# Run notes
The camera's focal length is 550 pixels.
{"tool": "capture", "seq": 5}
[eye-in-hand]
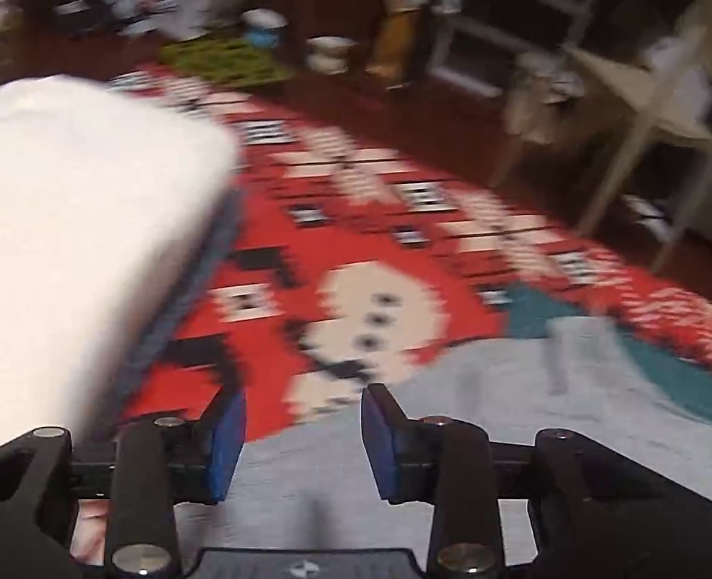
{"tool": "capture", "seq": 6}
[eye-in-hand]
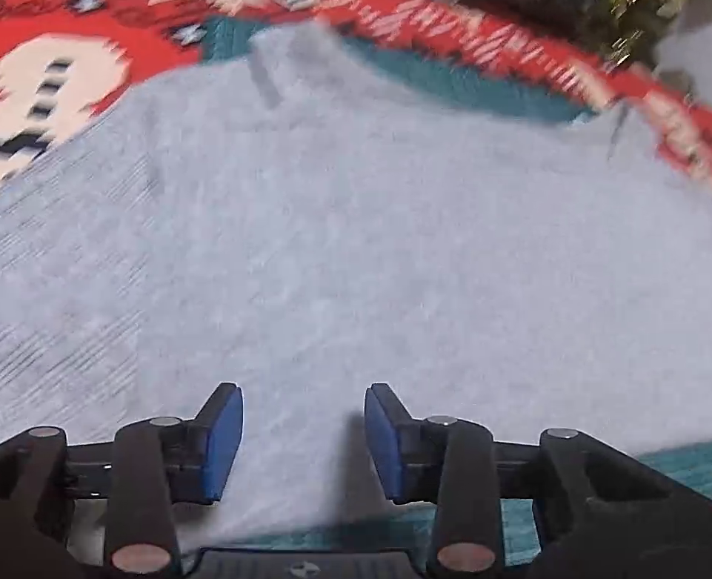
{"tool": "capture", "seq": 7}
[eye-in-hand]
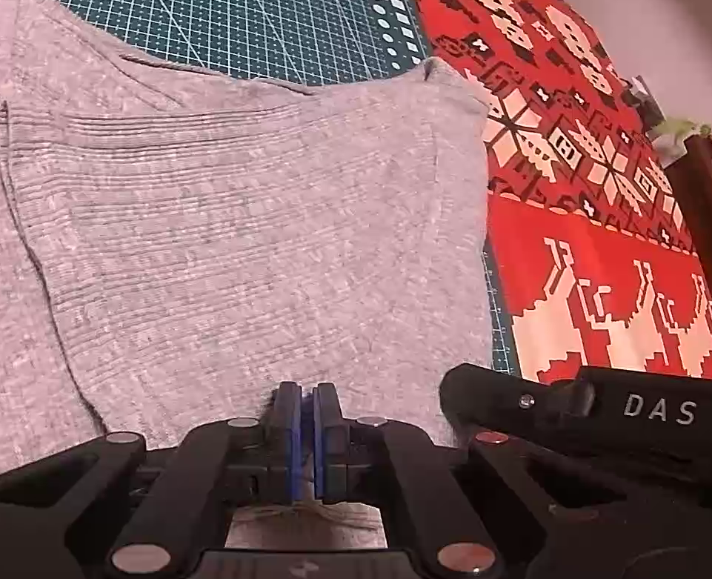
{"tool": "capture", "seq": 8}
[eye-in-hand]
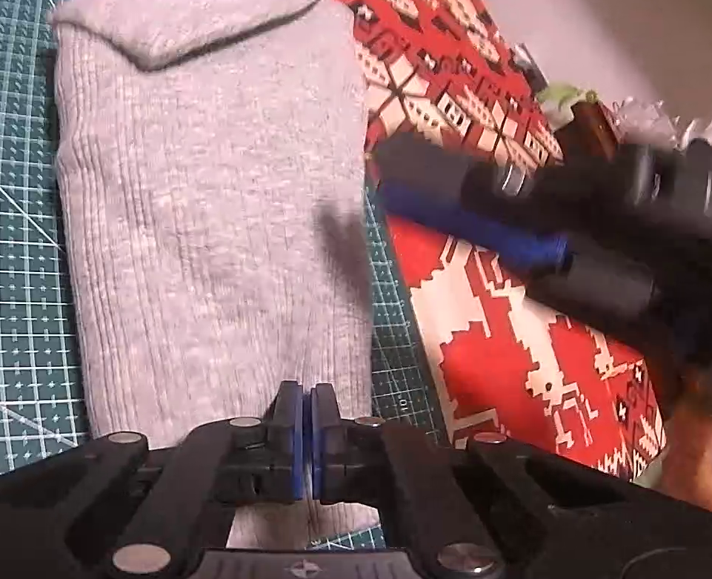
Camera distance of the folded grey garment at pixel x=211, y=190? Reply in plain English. Somewhere near 21 cm.
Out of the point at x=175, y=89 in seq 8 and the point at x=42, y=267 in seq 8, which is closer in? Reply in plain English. the point at x=42, y=267 in seq 8
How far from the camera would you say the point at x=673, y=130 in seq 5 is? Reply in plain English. That's 100 cm.
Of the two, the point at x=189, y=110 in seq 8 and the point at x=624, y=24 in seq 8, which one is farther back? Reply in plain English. The point at x=624, y=24 in seq 8, it's more distant.
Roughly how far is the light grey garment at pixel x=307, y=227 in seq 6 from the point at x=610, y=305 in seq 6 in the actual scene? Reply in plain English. About 16 cm apart.
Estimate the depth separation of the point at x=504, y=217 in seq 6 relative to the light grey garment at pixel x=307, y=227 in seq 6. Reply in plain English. About 4 cm further away.
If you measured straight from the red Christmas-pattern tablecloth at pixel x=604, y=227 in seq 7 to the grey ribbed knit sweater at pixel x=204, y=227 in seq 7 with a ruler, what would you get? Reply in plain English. Best guess: 30 cm.
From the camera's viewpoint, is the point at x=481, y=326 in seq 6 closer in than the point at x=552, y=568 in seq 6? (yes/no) no
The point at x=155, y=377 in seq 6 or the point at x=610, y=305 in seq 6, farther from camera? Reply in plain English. The point at x=610, y=305 in seq 6, by depth.
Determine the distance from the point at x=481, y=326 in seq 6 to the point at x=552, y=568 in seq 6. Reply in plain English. Approximately 17 cm.
